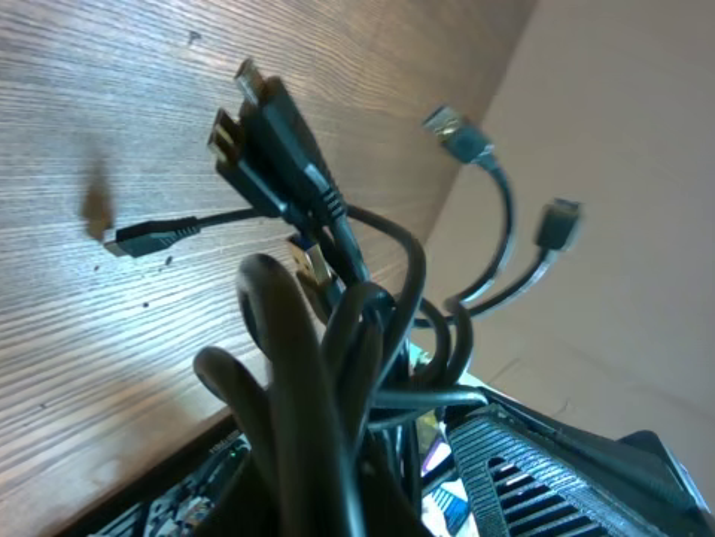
more distant: the point at column 32, row 484 or the point at column 452, row 90: The point at column 452, row 90.
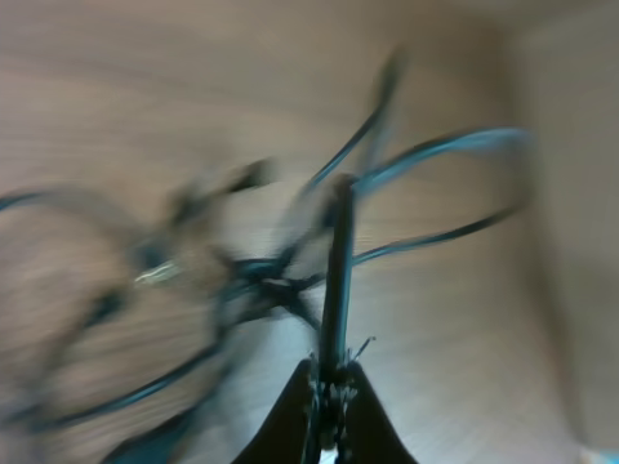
more distant: the point at column 351, row 56 or the point at column 252, row 257: The point at column 351, row 56.
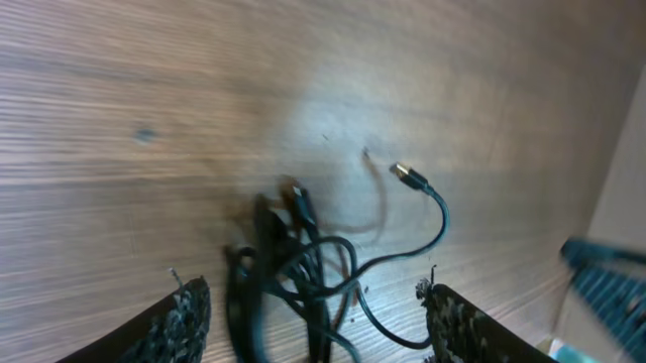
more distant: the point at column 104, row 35 or the point at column 548, row 246: The point at column 548, row 246.
